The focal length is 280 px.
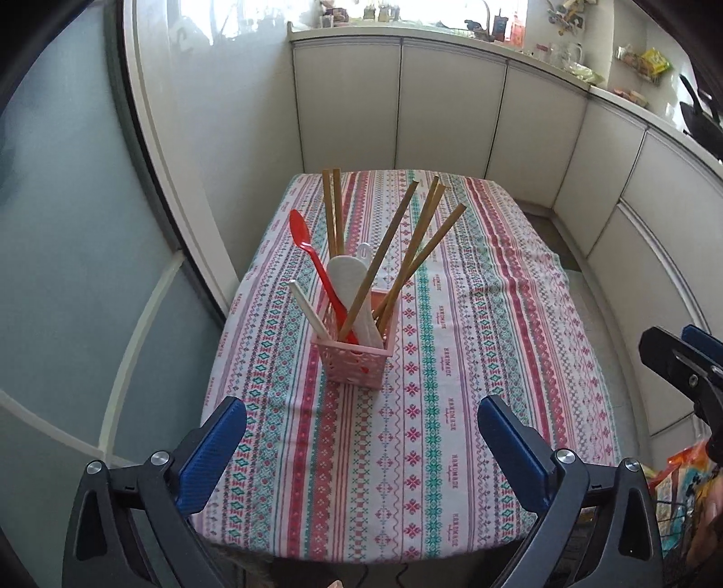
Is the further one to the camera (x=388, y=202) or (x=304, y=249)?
(x=388, y=202)

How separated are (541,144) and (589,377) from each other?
41.61 inches

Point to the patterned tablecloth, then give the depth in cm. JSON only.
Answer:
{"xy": [474, 339], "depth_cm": 37.2}

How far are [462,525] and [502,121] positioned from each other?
4.089ft

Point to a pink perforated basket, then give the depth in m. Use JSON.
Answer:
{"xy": [356, 361], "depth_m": 0.281}

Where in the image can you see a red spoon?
[312, 258]

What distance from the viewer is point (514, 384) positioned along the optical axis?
33.2 cm

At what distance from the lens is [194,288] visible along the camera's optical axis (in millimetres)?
341

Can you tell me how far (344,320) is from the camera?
0.29 metres

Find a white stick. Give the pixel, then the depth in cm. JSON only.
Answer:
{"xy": [307, 308], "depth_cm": 22.9}

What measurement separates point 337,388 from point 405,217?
384 millimetres

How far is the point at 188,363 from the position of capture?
333 mm

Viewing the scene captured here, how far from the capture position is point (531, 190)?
40.59 inches

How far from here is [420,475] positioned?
0.27m

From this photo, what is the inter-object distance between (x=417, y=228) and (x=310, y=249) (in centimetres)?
11.1

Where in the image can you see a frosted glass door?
(68, 249)

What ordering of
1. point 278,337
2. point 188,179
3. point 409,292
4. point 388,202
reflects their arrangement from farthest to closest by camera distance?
1. point 388,202
2. point 409,292
3. point 278,337
4. point 188,179

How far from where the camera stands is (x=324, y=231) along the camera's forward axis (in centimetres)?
51.3

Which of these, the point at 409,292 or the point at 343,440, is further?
the point at 409,292

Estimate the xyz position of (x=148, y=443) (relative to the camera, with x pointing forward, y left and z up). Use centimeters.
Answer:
(23.1, 25.4, -14.8)

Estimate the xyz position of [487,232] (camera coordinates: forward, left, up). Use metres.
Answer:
(0.526, -0.263, 0.178)

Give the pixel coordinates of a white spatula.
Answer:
(350, 290)

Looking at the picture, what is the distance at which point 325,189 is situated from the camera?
25.0 centimetres
